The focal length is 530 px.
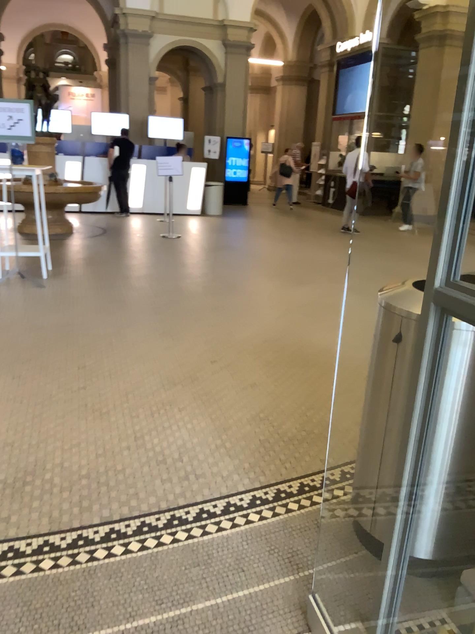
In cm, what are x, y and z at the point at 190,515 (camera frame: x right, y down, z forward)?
(-20, 83, 219)

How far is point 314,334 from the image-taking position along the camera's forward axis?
4453 mm

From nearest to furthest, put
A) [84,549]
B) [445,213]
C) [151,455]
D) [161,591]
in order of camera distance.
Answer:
[445,213] < [161,591] < [84,549] < [151,455]

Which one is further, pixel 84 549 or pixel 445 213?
pixel 84 549

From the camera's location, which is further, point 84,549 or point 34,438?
point 34,438

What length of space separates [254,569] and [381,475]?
0.61 m

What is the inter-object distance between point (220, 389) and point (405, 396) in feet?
6.24

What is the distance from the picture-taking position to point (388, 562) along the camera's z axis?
5.06ft

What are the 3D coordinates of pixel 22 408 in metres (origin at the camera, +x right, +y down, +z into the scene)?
(-1.22, 0.53, 2.99)

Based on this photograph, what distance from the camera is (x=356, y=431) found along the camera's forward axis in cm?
286

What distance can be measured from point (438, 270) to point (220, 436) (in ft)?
5.91

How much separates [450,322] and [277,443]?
146cm

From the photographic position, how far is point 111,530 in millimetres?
2084

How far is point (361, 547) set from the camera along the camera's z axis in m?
2.07

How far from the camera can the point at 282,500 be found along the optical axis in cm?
232

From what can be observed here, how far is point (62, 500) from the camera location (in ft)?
7.36

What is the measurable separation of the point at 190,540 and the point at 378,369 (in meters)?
0.98

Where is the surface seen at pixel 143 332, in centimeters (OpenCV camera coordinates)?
(-78, 14, 431)

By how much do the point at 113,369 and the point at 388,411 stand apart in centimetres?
220

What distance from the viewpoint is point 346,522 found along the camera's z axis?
7.23ft

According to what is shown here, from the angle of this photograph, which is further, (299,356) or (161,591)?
(299,356)

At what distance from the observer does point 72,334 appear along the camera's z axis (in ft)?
13.6

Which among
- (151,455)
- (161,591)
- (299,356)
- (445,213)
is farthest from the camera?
(299,356)
